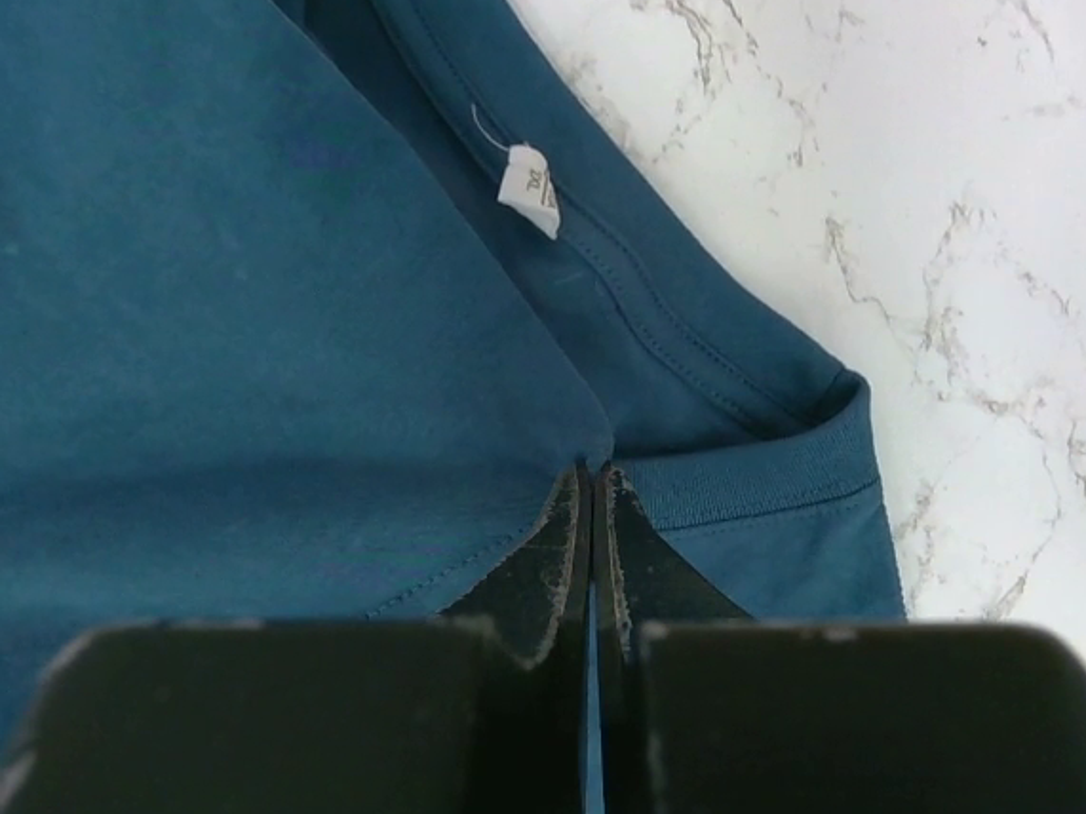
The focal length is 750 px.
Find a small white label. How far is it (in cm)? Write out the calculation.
Location: (525, 189)
Endpoints: (501, 182), (556, 196)
Size in the image = √((556 - 501)² + (196 - 182)²) = 57 px
Physical size ≈ 1.3 cm
Distance from the camera = focal length × physical size / size in the image = 750 × 1.3 / 57 = 17.1 cm
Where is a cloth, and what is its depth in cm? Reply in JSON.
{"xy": [307, 379], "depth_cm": 17.2}
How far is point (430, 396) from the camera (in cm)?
17.4
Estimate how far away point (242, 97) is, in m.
0.166
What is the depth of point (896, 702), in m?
0.032
